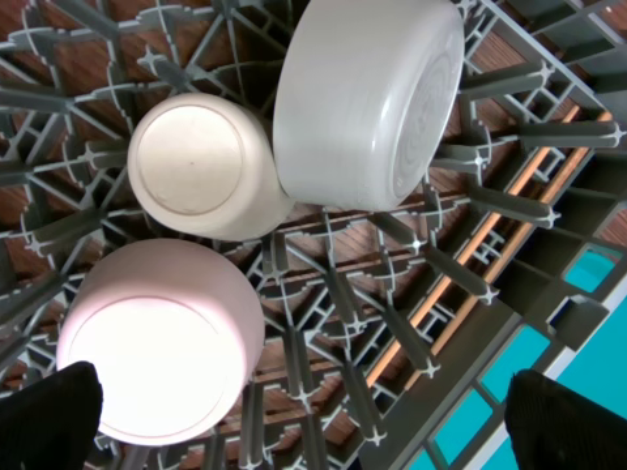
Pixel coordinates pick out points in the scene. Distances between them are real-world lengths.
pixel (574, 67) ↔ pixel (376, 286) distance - 201 mm
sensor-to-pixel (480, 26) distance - 276 mm
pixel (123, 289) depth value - 208 mm
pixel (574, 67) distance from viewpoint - 288 mm
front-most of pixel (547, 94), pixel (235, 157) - Pixel (235, 157)
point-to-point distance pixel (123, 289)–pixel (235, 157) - 93 mm
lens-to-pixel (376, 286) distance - 313 mm
